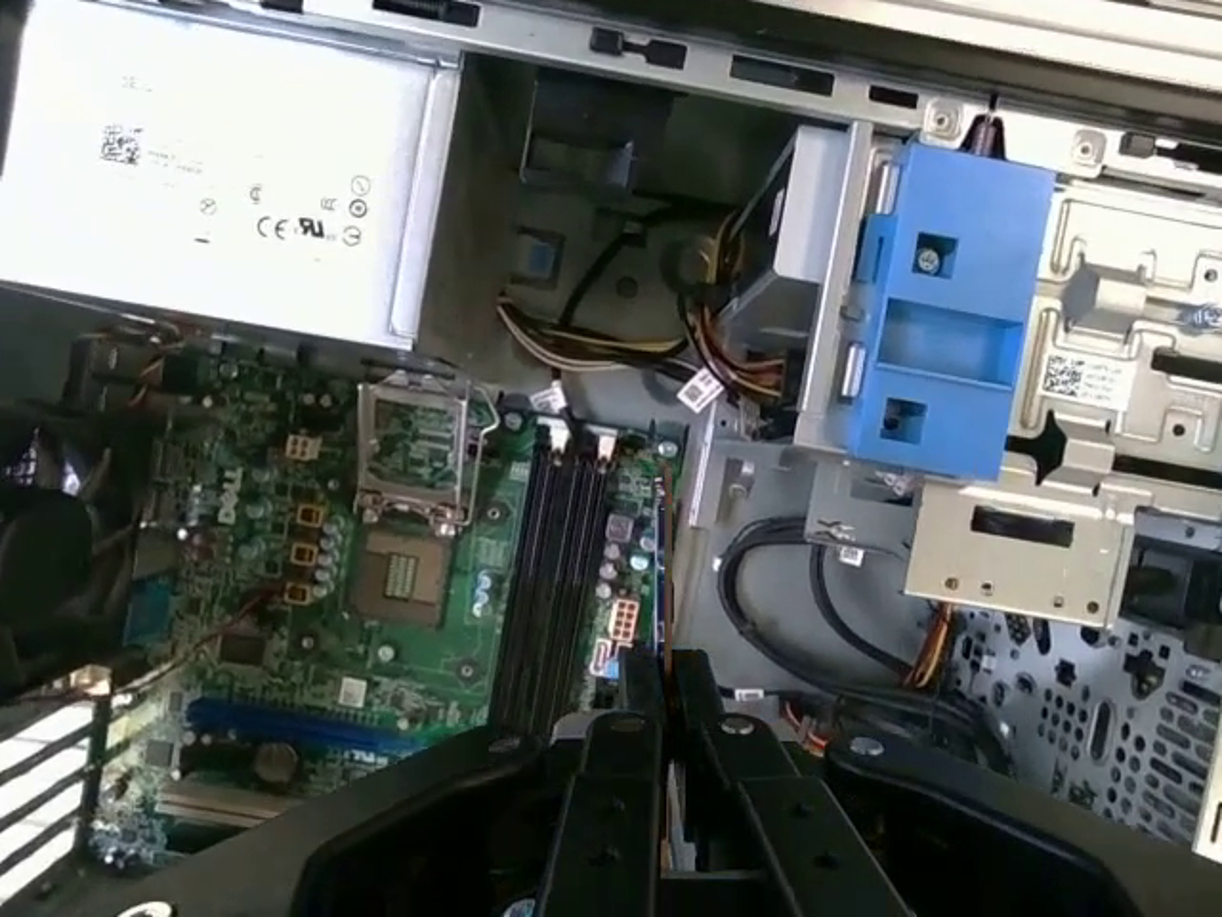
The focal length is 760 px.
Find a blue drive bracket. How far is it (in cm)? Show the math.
Location: (948, 262)
Endpoints: (909, 467), (969, 155)
Size in pixels = √((969 - 909)² + (467 - 155)²) = 318 px
True size ≈ 8.1 cm
Depth = focal length · true size / size in pixels = 760 · 8.1 / 318 = 19.4 cm
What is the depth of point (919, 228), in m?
0.192
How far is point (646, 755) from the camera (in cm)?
10.7
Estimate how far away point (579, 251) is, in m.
0.351
